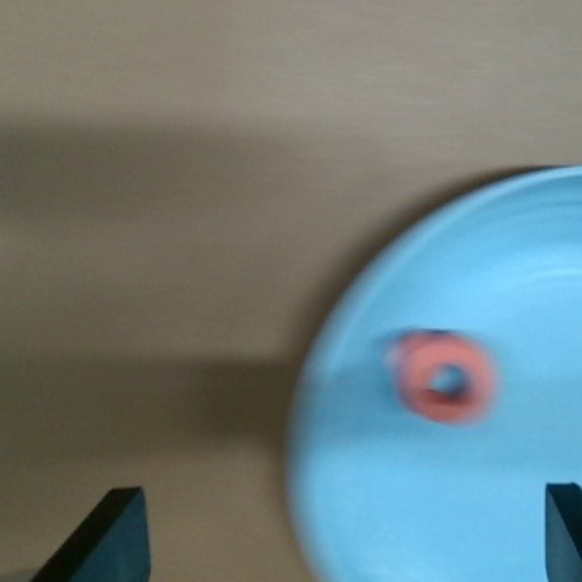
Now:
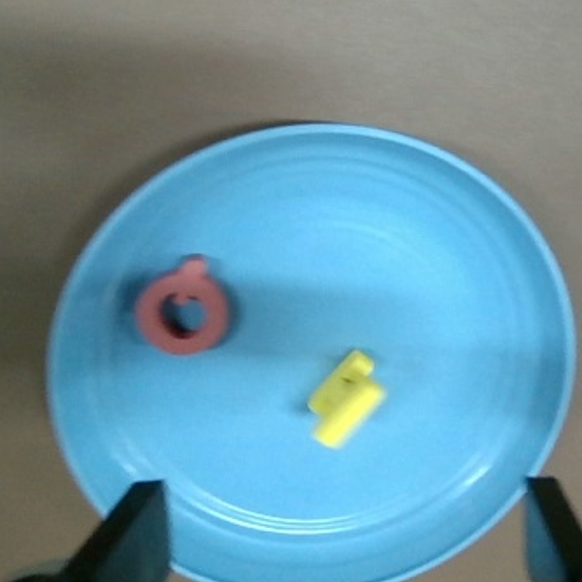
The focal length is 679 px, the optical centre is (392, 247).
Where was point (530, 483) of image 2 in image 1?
on the gripper
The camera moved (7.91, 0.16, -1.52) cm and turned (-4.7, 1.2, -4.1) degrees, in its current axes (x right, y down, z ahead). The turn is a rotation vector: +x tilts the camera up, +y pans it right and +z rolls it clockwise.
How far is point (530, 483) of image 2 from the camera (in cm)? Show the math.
Match in image 1: it moves with the camera, so can't triangulate
Depth by eye ≈ 14.6 cm
